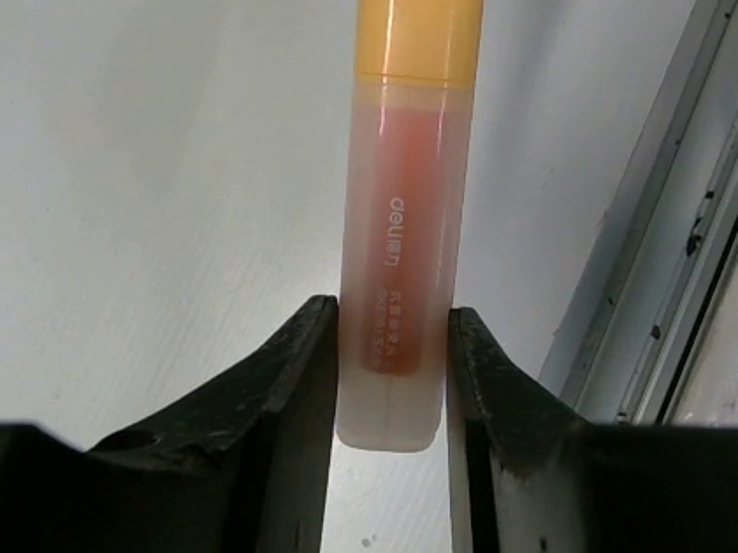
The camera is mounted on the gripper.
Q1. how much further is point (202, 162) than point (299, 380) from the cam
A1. Around 0.250 m

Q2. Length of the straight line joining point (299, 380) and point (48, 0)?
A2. Around 0.339 m

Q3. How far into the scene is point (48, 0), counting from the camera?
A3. Around 0.357 m

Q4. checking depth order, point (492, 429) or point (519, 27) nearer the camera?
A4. Point (492, 429)

